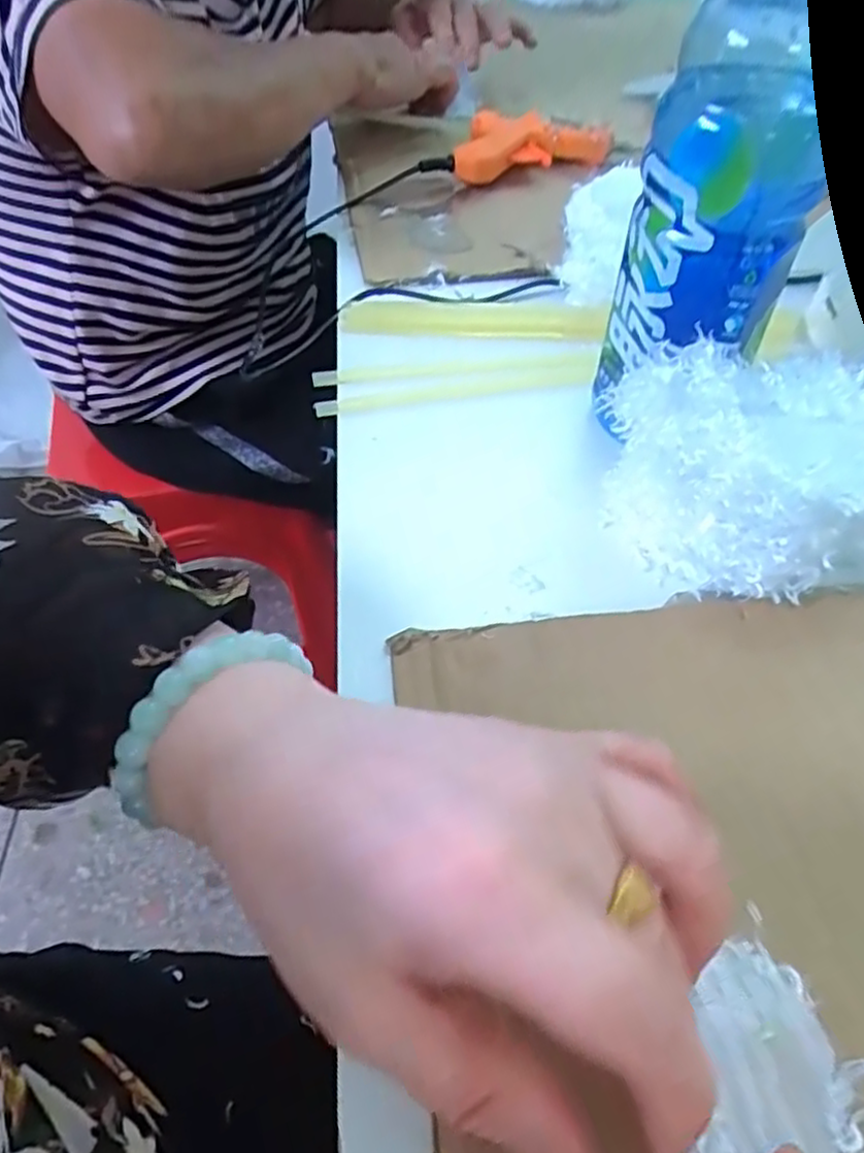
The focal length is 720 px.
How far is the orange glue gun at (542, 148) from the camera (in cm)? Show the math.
Edges: (454, 149), (610, 149)
Physical span ~ 12.4 cm
Apparent span = 610 - 454 = 156 px
Distance = focal length * physical span / apparent span = 720 * 12.4 / 156 = 57.2 cm
